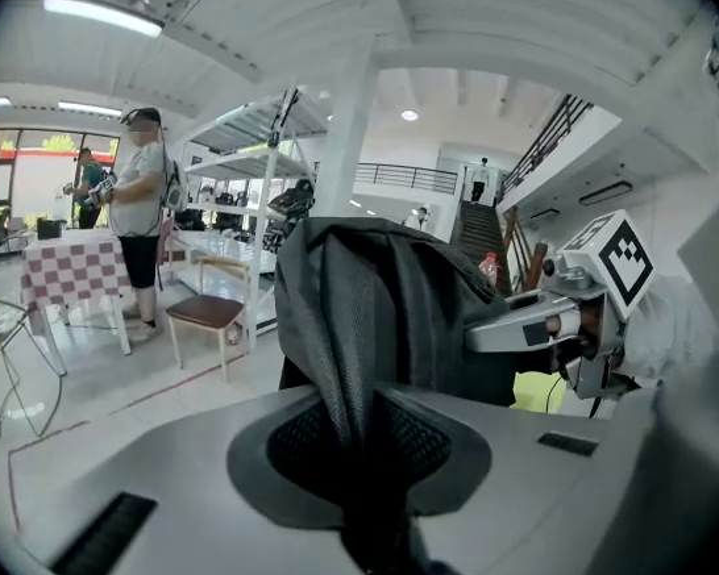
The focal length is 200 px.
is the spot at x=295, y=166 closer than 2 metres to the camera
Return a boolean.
true
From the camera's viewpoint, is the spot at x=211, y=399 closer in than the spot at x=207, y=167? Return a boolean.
true
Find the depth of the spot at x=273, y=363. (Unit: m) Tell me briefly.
Somewhere near 1.36 metres.
